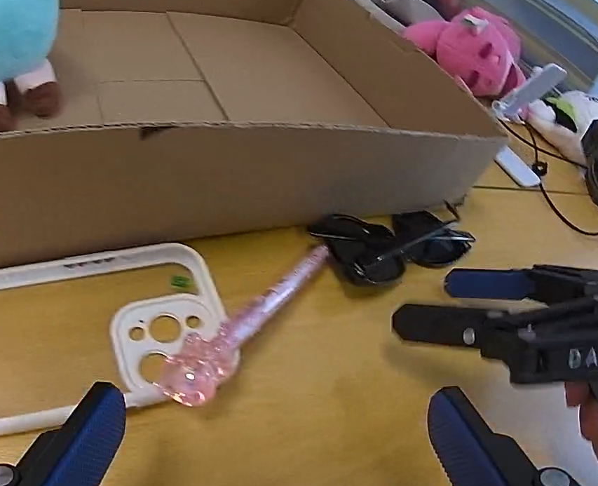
Need depth of the surface at x=338, y=26 from the camera.
Answer:
0.432 meters
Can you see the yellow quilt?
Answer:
No
camera to the cardboard box @ x=132, y=189 distance pls
(Use 'null' if it's out of view.)
Answer:
0.168 meters
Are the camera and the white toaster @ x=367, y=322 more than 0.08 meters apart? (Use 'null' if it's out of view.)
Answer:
null
